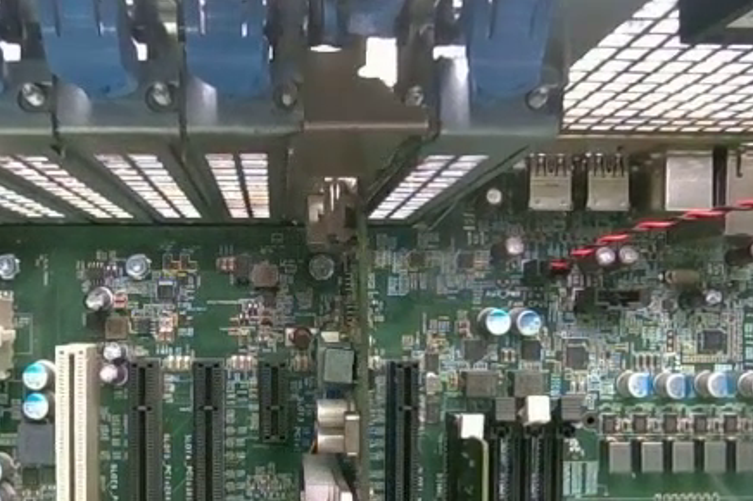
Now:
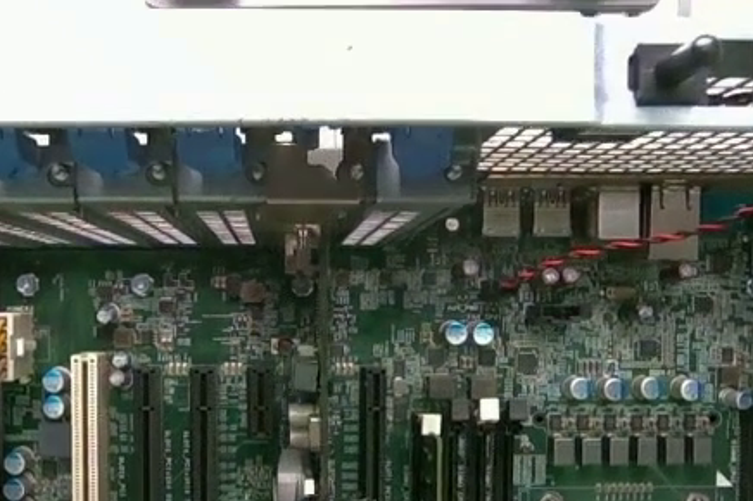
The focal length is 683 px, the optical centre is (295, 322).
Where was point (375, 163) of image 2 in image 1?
[438, 86]
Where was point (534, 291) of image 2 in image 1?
[584, 274]
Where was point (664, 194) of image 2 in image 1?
[741, 159]
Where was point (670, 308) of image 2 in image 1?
[738, 294]
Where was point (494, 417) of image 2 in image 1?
[544, 417]
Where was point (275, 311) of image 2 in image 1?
[290, 297]
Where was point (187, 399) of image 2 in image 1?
[189, 398]
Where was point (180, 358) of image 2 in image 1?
[181, 351]
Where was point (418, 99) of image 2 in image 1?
out of view
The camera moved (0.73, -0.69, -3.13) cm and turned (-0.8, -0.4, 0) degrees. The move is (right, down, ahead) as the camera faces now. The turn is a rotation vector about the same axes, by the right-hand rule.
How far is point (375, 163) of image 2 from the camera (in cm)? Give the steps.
Same point in image 1: (438, 86)
Lens distortion: small
Corrected for the turn = (438, 86) rotated by (0.8, 0.4, 0) degrees = (444, 75)
Shift in y = 75 - 163 = -88 px
Pixels from centre = 75 - 322 = -247 px
Depth = (focal length × move down - pixels from centre × move ahead) / shift = (683 × (-0.69) - (-247) × (-3.13)) / (-88) = (-471.27 - 773.11) / (-88) = -1244.38 / (-88) = 14.1 cm
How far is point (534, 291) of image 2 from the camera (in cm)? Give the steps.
Same point in image 1: (584, 274)
Lens distortion: small
Corrected for the turn = (584, 274) rotated by (0.8, 0.4, 0) degrees = (590, 264)
Shift in x = 590 - 534 = 56 px
Pixels from centre = 590 - 295 = 295 px
Depth = (focal length × move right - pixels from centre × move ahead) / shift = (683 × 0.73 - 295 × (-3.13)) / 56 = (498.59 - (-923.35)) / 56 = 1421.94 / 56 = 25.4 cm
